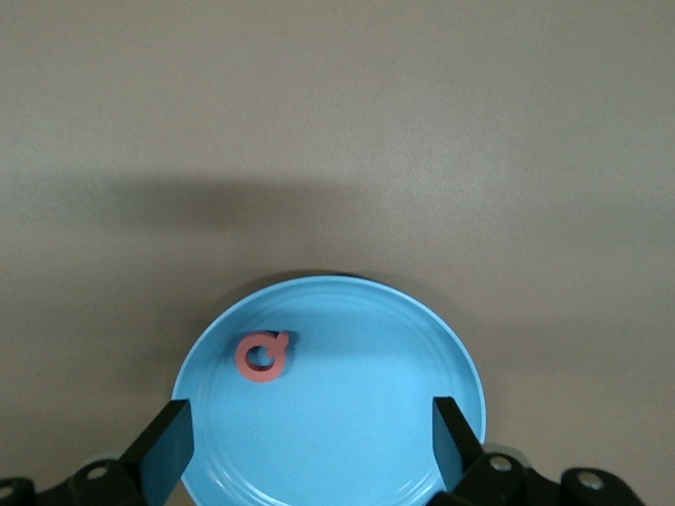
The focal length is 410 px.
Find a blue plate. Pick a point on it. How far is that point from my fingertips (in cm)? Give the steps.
Where the fingertips would meet: pixel (312, 403), depth ≈ 16.4 cm
Blue plate: pixel (333, 432), depth ≈ 27.4 cm
Forward = object depth - fingertip depth = 27.4 - 16.4 = 11.0 cm
Right of the fingertips ≈ 0.7 cm
Down from the fingertips ≈ 6.0 cm
Total distance = √(forward² + right² + down²) = √(11.0² + 0.7² + 6.0²) = 12.5 cm
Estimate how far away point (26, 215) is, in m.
0.252
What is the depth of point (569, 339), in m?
0.275
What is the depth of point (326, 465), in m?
0.277
